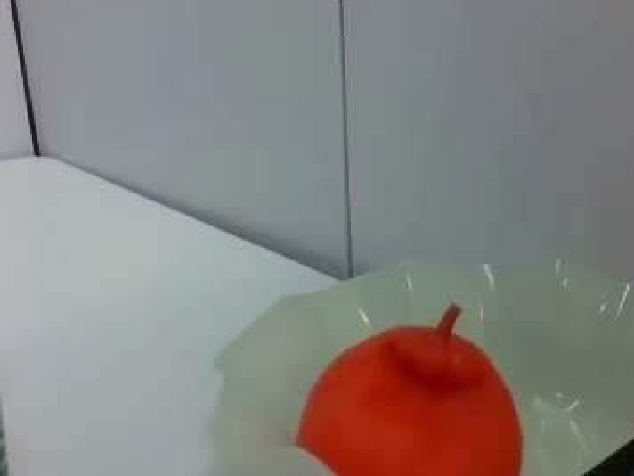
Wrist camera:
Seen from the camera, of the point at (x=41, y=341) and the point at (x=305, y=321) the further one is the point at (x=41, y=341).
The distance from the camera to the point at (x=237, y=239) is seventy-two centimetres.
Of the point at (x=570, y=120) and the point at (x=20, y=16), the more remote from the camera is the point at (x=20, y=16).
